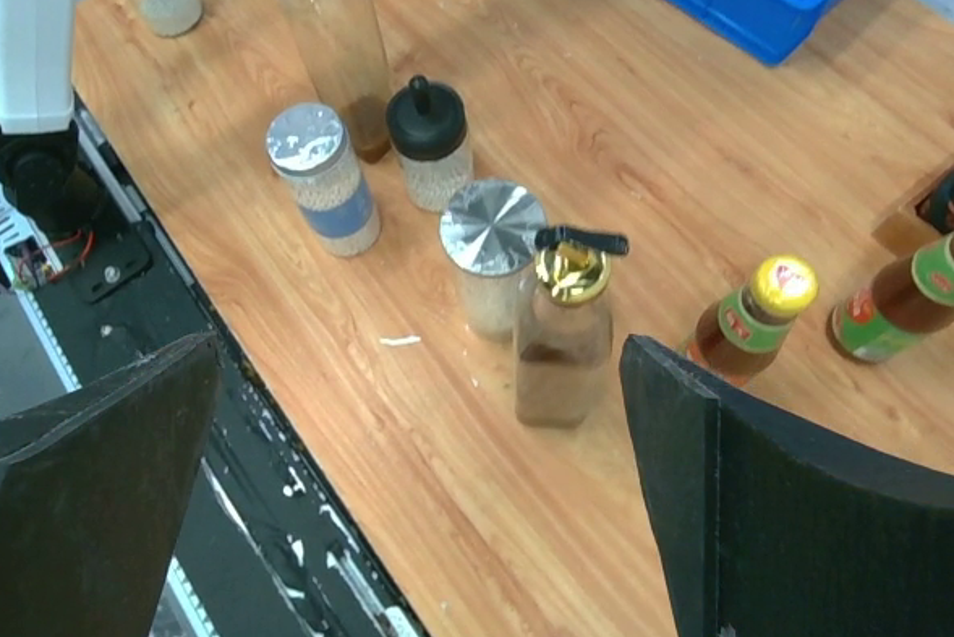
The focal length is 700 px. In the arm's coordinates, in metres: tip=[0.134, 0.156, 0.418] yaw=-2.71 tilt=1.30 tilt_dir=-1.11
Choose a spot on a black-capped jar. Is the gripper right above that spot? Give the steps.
Black-capped jar: at (425, 112)
Spot straight below the gripper: (483, 509)
Offset right in the picture: about -0.037 m
Offset up in the picture: about 0.276 m
Picture right, in the arm's axes = (cos(yaw), sin(yaw)) = (cos(-2.71), sin(-2.71)) = (-0.908, -0.418)
Picture up, in the arm's axes = (-sin(yaw), cos(yaw)) = (0.418, -0.908)
Move = offset right * picture right + offset up * picture up = -0.037 * (-0.908, -0.418) + 0.276 * (0.418, -0.908) = (0.149, -0.235) m
Target = tip + move = (0.134, 0.156) + (0.149, -0.235) = (0.283, -0.079) m
Length of the move = sqrt(0.149^2 + (-0.235)^2) = 0.278 m
Lined up (within 0.02 m)? 0.278 >= 0.02, so no
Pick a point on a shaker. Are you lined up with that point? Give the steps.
Shaker: at (311, 153)
Spot straight below the gripper: (483, 509)
Offset right in the picture: about -0.112 m
Offset up in the picture: about 0.222 m
Picture right, in the arm's axes = (cos(yaw), sin(yaw)) = (cos(-2.71), sin(-2.71)) = (-0.908, -0.418)
Picture up, in the arm's axes = (-sin(yaw), cos(yaw)) = (0.418, -0.908)
Move = offset right * picture right + offset up * picture up = -0.112 * (-0.908, -0.418) + 0.222 * (0.418, -0.908) = (0.194, -0.155) m
Target = tip + move = (0.134, 0.156) + (0.194, -0.155) = (0.328, 0.001) m
Length of the move = sqrt(0.194^2 + (-0.155)^2) = 0.248 m
Lined up (within 0.02 m)? 0.248 >= 0.02, so no
